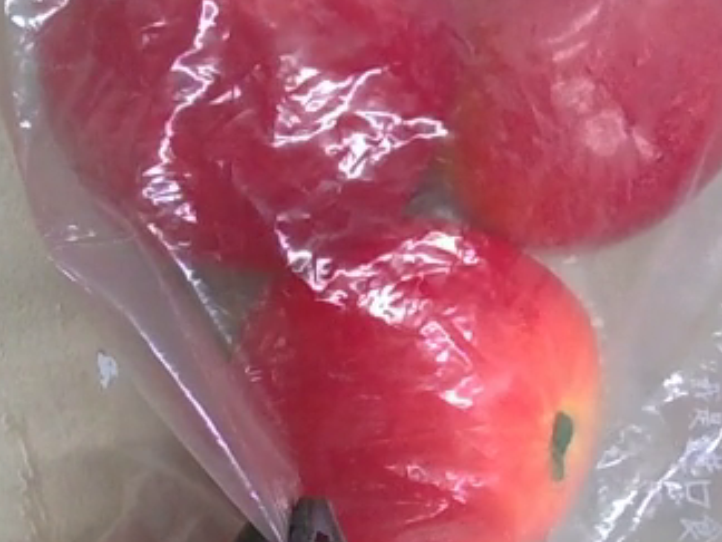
<question>Please tell me whether the surface at (x=27, y=277) or the surface at (x=538, y=364) is farther from the camera.</question>
<answer>the surface at (x=27, y=277)</answer>
<question>Quick one: depth of the surface at (x=353, y=237)?</question>
<answer>around 158mm</answer>
<question>In three-dimensional space, how far apart are the surface at (x=353, y=237) and the surface at (x=339, y=7)?</question>
<answer>around 39mm</answer>
<question>Depth-wise, which is further back, the surface at (x=651, y=438) or the surface at (x=244, y=190)?</question>
<answer>the surface at (x=651, y=438)</answer>
<question>Report the depth value at the surface at (x=339, y=7).</question>
<answer>around 145mm</answer>
<question>distance from camera to the surface at (x=506, y=357)?</question>
<answer>around 161mm</answer>
<question>How much distance lies between the surface at (x=651, y=438) and the surface at (x=244, y=190), point to point?</question>
<answer>around 175mm</answer>
